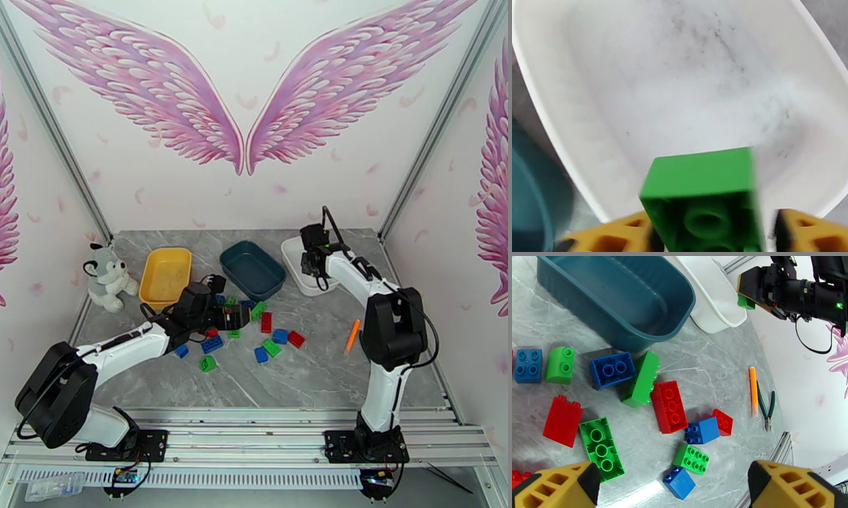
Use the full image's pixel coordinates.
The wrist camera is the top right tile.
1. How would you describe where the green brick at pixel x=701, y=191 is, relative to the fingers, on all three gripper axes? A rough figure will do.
1 cm left, 3 cm up and 1 cm back
